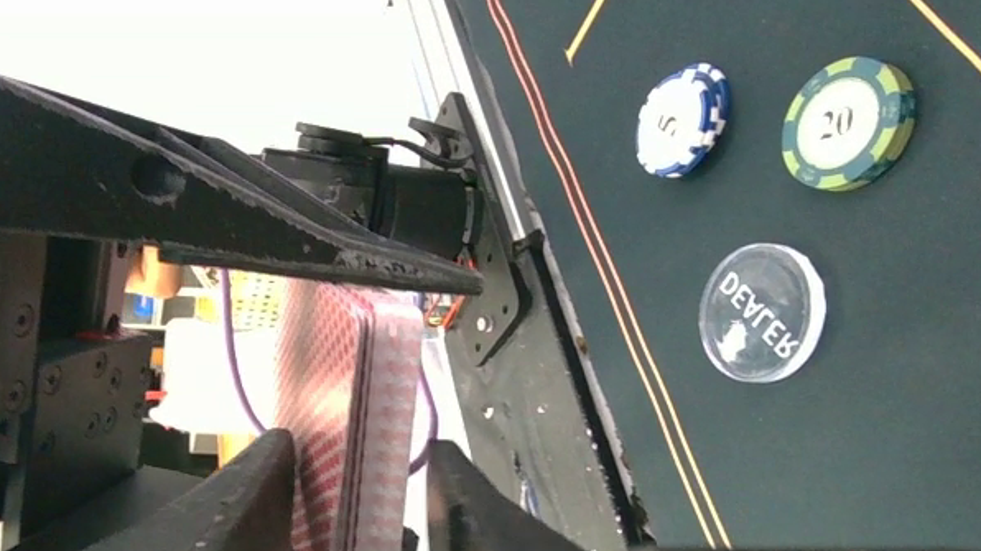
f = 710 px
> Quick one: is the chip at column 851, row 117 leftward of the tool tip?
no
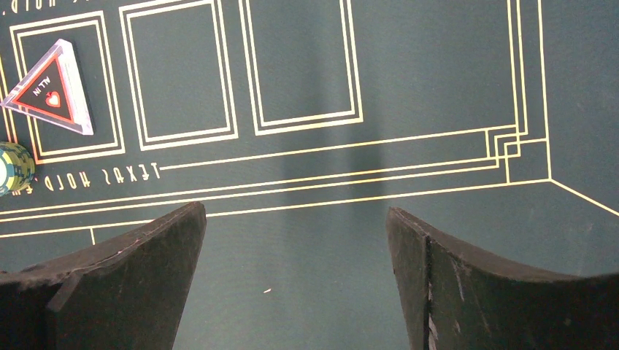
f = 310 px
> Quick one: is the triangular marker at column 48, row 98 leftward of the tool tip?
yes
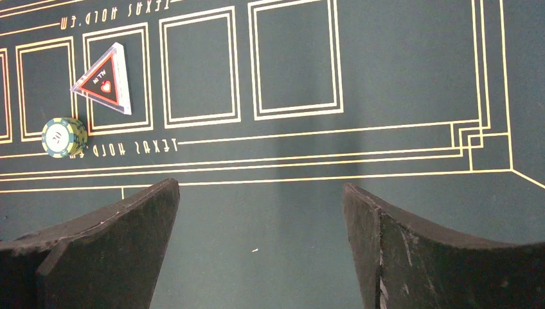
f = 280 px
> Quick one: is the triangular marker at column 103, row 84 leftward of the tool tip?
yes
